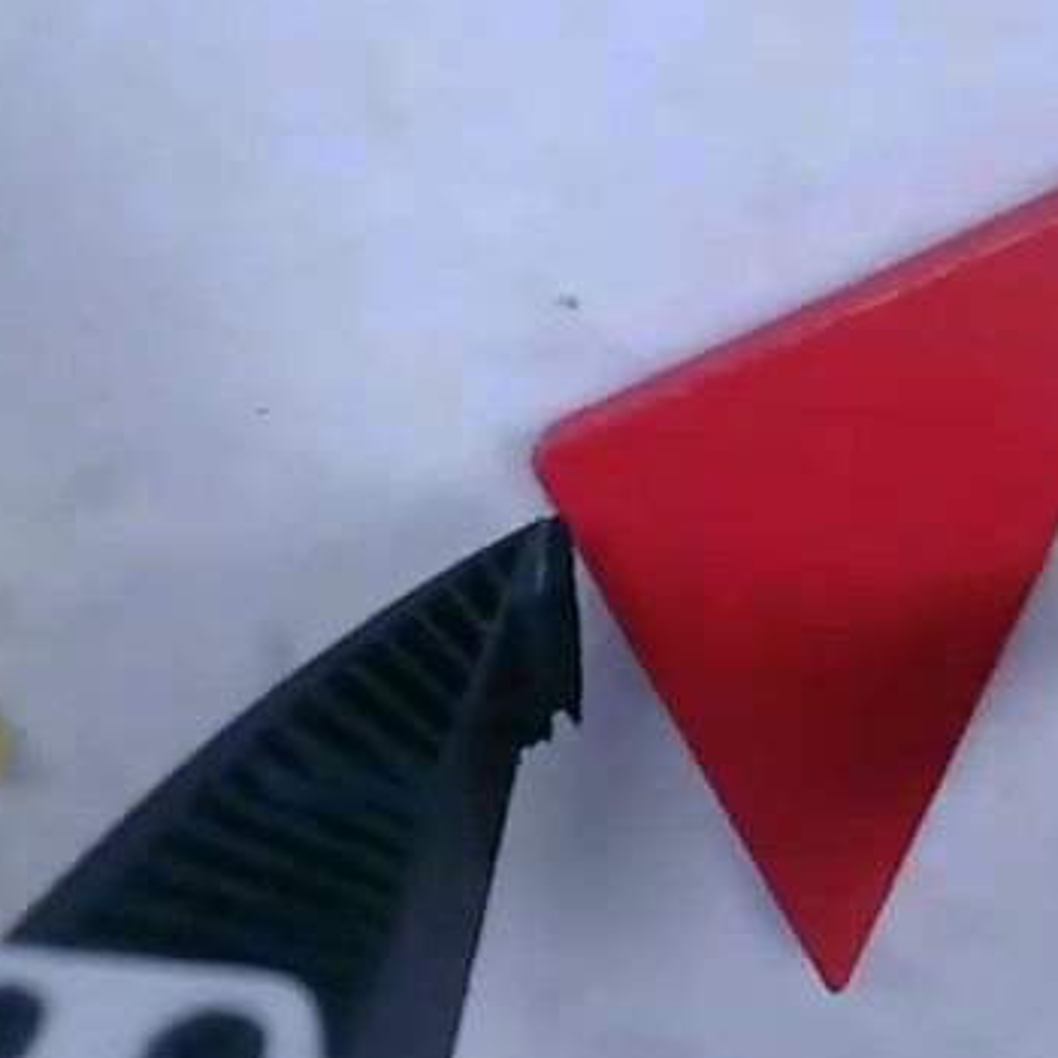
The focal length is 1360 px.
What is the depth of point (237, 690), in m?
0.149
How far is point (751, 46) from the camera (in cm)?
12.2
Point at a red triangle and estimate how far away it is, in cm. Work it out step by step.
Position in the image: (899, 467)
Edge pixels: (647, 378), (1043, 565)
Apparent size = √((1043 − 647)² + (565 − 378)²) = 438 px
Real size ≈ 4.1 cm
Distance from the camera = focal length × real size ÷ apparent size = 1360 × 4.1 ÷ 438 = 12.7 cm
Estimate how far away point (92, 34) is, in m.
0.127
